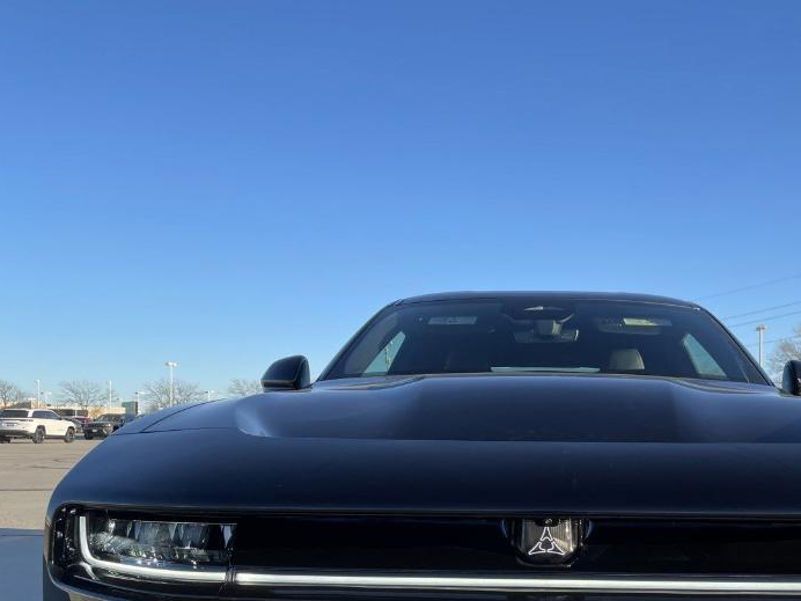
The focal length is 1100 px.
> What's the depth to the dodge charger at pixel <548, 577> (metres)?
~2.008 metres
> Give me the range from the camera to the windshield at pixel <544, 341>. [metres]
~3.859 metres
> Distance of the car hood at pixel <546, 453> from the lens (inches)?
~85.7 inches
